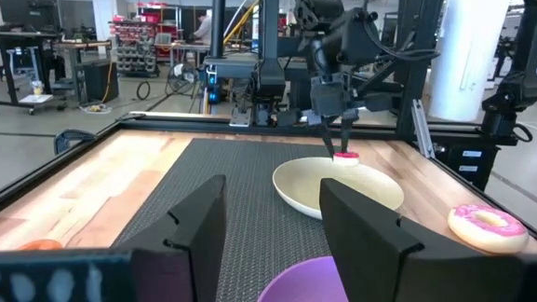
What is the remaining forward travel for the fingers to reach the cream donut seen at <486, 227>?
20.2 cm.
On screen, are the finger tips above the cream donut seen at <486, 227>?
Yes.
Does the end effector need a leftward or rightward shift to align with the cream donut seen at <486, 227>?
Right.
